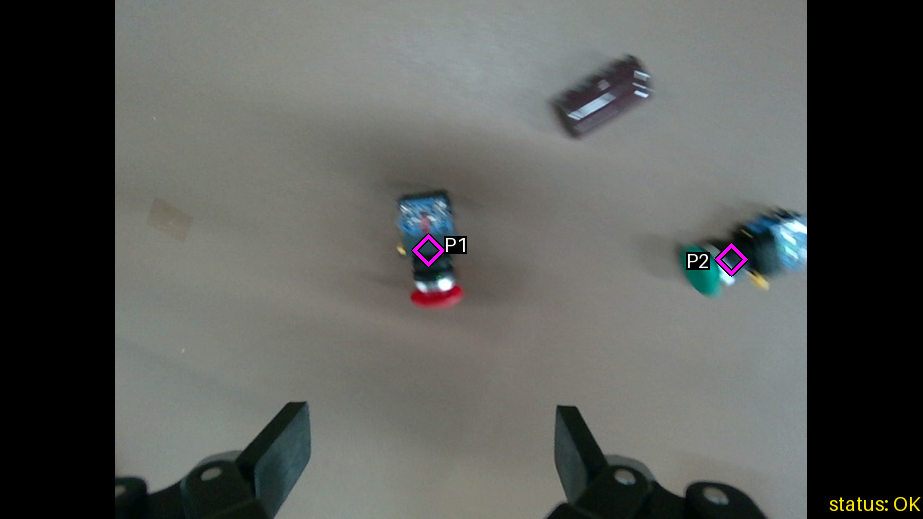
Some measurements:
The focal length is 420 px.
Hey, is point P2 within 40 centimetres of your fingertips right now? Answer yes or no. Yes.
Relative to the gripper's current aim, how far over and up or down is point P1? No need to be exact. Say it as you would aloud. Left: one centimetre, up: five centimetres.
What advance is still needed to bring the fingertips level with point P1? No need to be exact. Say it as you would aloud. Thirteen centimetres.
